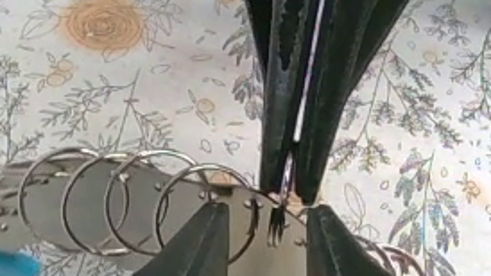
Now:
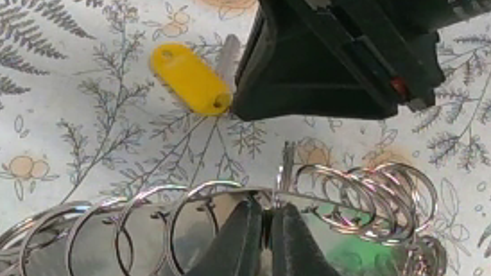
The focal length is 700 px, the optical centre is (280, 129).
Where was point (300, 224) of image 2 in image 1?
on the gripper
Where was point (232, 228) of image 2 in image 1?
on the gripper
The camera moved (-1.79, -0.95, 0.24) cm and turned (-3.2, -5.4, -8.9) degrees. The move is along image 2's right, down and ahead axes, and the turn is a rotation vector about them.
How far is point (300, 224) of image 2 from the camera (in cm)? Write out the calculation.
Same point in image 1: it moves with the camera, so can't triangulate
Depth: about 13.1 cm
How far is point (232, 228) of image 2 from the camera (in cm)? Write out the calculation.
Same point in image 1: it moves with the camera, so can't triangulate
Depth: about 12.7 cm
